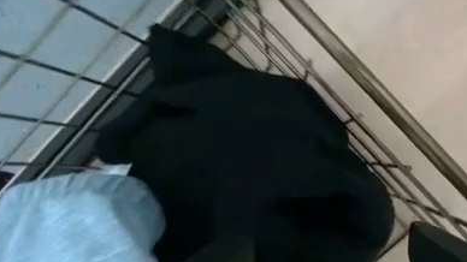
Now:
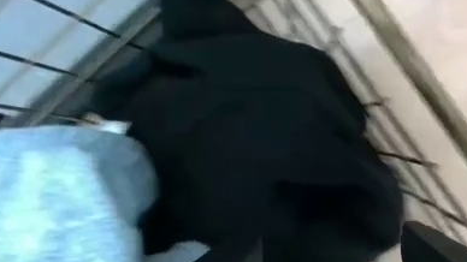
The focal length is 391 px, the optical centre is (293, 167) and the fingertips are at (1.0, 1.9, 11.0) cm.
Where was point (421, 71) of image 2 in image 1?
[379, 90]
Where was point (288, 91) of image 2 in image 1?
[271, 120]
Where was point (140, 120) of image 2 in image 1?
[139, 161]
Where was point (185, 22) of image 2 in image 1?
[174, 67]
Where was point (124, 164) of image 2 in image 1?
[133, 200]
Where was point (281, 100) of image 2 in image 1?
[266, 128]
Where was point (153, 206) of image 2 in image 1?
[163, 235]
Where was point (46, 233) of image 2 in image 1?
out of view
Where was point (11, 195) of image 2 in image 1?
[38, 240]
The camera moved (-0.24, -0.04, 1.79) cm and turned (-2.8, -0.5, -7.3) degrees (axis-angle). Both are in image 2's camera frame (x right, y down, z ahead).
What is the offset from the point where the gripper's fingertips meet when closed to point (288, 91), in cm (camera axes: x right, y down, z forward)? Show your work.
Match in image 1: (271, 120)
Lens distortion: small
Without the rotation = (271, 120) rotated by (2.8, 0.5, 7.3) degrees = (282, 98)
Disparity in y = 98 - 91 = 7 px, too small to triangulate
Depth by eye ≈ 15.3 cm
Right of the camera = (x - centre x) * depth / focal length = (288 - 293) * 15.3 / 391 = -0.2 cm
Down from the camera = (y - centre y) * depth / focal length = (91 - 167) * 15.3 / 391 = -3.0 cm
From the fingertips = (right, down, depth) - fingertips = (-0.2, -3.0, 15.3) - (1.0, 1.9, 11.0) = (-1.2, -4.9, 4.3) cm
Would the fingertips close on that exact spot? no
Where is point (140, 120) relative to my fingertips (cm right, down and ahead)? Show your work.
Match in image 1: (139, 161)
Lens distortion: small, but there's too little parallax to triangulate reliably
Depth by eye ≈ 15.9 cm
Right of the camera = (x - centre x) * depth / focal length = (140 - 293) * 15.9 / 391 = -6.2 cm
Down from the camera = (y - centre y) * depth / focal length = (120 - 167) * 15.9 / 391 = -1.9 cm
From the fingertips = (right, down, depth) - fingertips = (-6.2, -1.9, 15.9) - (1.0, 1.9, 11.0) = (-7.2, -3.8, 4.9) cm
Would the fingertips close on that exact spot? no
